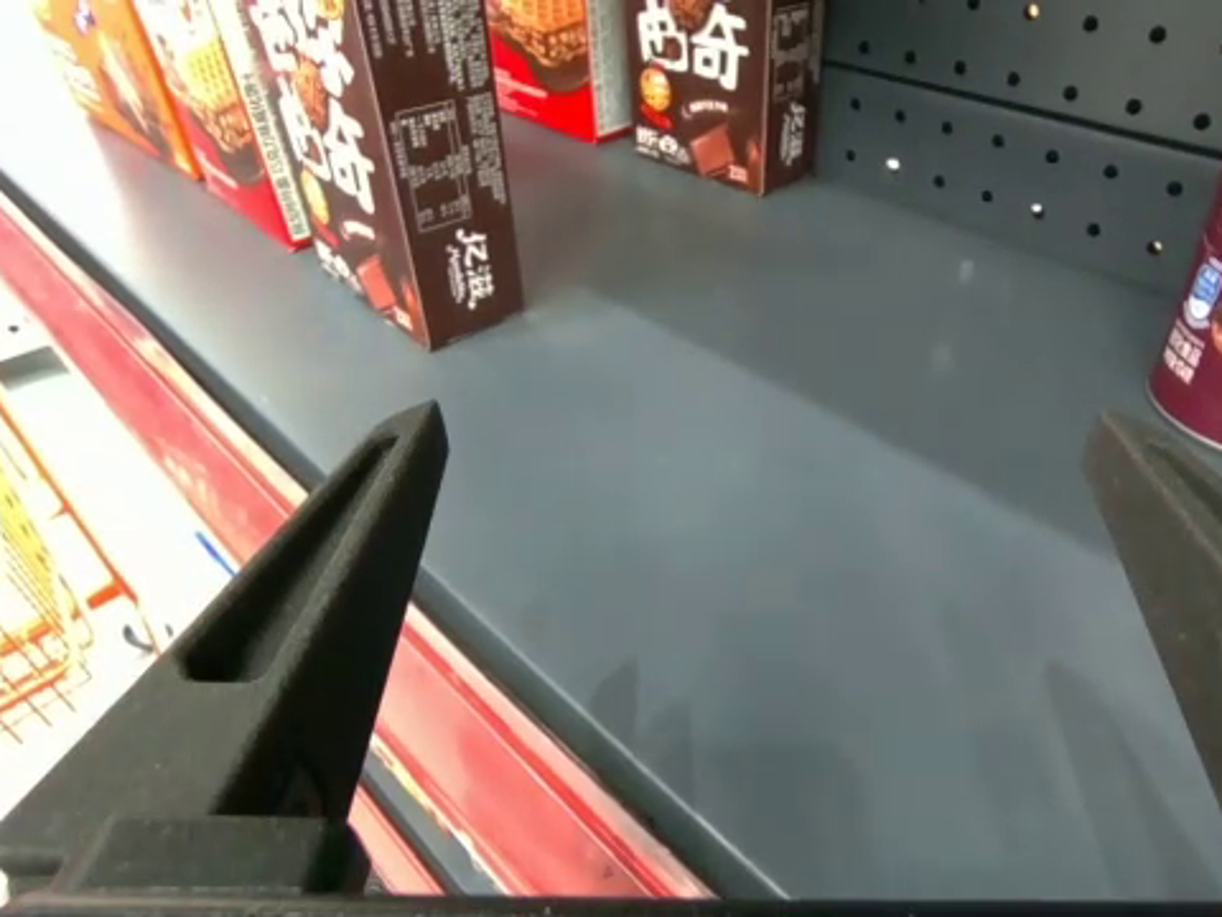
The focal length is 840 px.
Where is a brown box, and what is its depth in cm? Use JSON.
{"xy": [724, 52], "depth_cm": 41.7}
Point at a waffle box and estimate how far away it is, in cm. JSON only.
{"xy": [378, 80], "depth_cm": 26.7}
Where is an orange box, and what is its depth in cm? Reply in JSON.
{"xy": [80, 47], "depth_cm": 48.6}
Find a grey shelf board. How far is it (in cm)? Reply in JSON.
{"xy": [775, 571], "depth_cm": 25.2}
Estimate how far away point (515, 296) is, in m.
0.34
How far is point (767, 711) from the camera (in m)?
0.21
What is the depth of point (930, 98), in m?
0.41
